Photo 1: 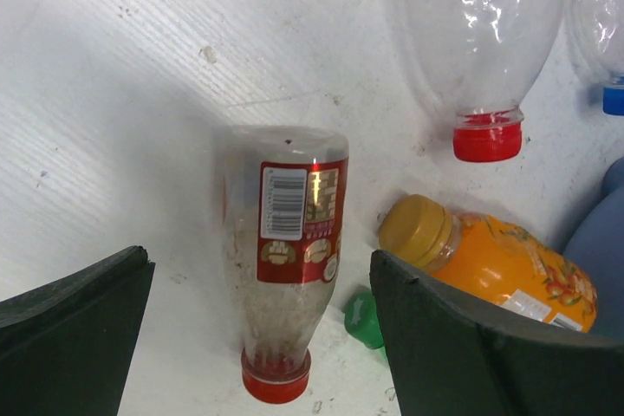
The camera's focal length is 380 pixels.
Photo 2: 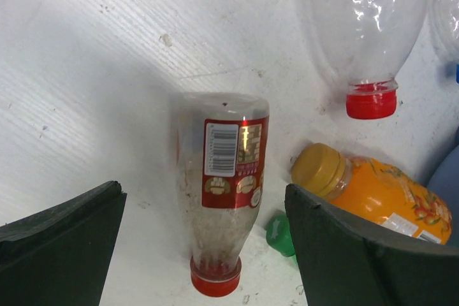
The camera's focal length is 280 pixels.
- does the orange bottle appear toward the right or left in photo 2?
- right
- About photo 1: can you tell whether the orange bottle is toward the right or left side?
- right
